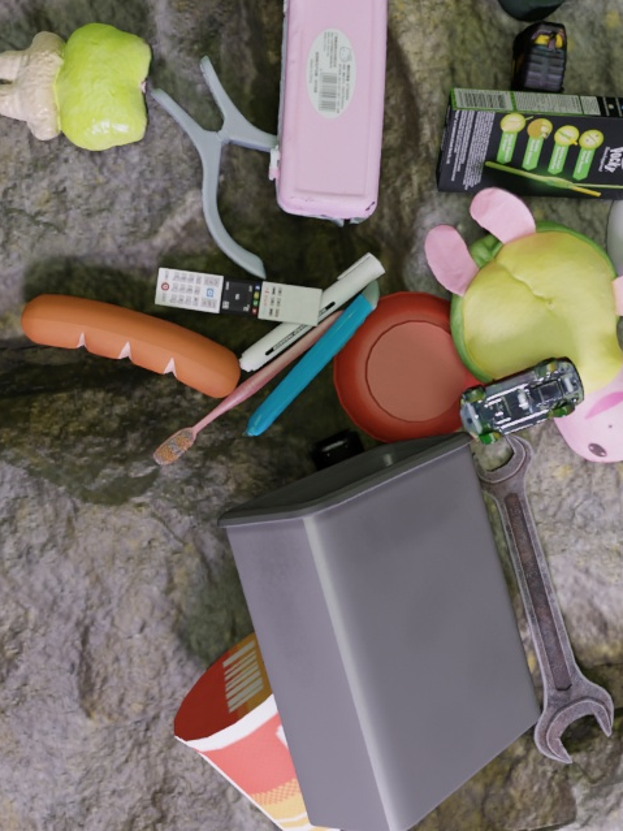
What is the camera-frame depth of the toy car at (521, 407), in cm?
85.4
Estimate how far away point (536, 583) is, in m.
0.952
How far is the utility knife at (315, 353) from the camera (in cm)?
90.9
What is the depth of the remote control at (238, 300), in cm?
90.0
